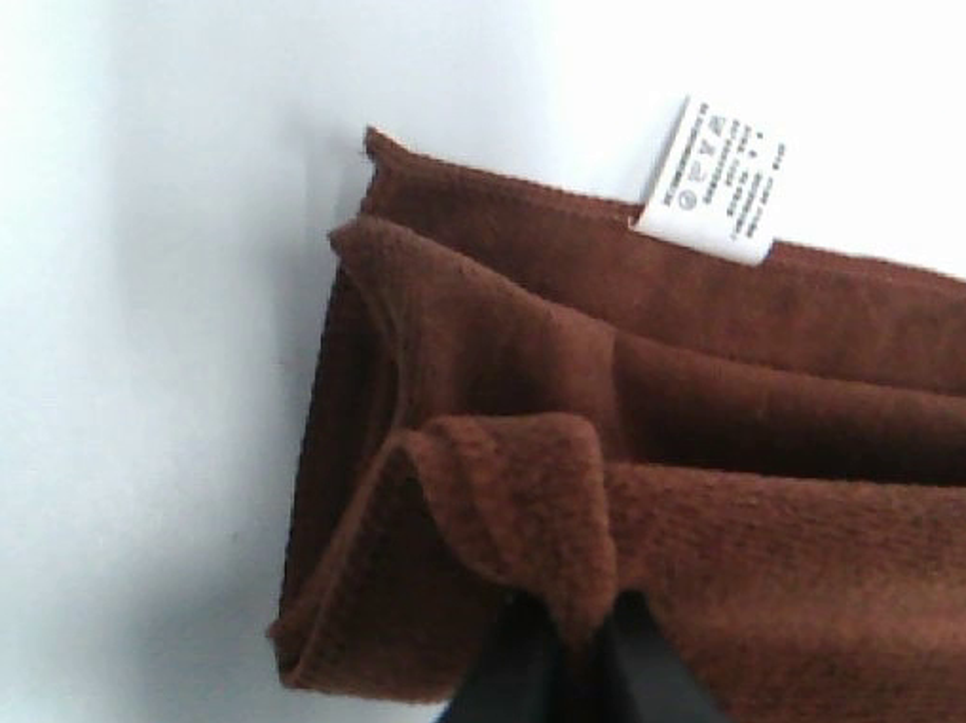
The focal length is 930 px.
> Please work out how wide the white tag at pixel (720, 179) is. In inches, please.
1.0
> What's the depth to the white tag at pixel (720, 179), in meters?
0.193
